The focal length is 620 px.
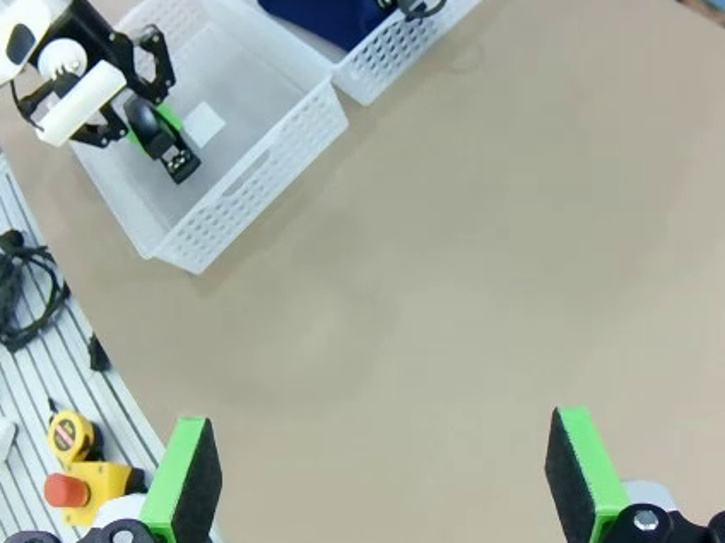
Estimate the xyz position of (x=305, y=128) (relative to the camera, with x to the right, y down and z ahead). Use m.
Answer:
(-0.047, -0.117, 0.502)

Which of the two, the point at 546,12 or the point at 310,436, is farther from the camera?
the point at 546,12

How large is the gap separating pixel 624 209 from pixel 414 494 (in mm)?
257

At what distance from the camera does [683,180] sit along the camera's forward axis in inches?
16.65

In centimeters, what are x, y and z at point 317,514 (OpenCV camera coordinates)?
(-3.4, 17.9, 43.2)

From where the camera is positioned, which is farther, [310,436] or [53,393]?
[53,393]

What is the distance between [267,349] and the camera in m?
0.495

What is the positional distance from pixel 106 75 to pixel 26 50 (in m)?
0.074

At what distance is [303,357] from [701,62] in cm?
41.1

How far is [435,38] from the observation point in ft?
1.778

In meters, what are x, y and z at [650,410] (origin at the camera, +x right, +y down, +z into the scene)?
(0.192, 0.094, 0.378)

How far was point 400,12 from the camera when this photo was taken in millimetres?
470

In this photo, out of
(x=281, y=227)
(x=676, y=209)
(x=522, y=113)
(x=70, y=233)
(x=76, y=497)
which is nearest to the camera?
(x=676, y=209)

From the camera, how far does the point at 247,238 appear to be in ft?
1.772

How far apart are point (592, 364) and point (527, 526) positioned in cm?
11.9

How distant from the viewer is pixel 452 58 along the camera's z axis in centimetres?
53.4

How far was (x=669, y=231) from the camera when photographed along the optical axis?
0.414 metres

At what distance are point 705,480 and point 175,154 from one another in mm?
513

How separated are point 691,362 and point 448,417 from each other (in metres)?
0.174

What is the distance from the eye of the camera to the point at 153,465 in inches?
25.58

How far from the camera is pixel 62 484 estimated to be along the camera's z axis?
0.565 m

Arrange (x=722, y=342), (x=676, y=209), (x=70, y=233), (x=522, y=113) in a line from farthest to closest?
(x=70, y=233), (x=522, y=113), (x=676, y=209), (x=722, y=342)
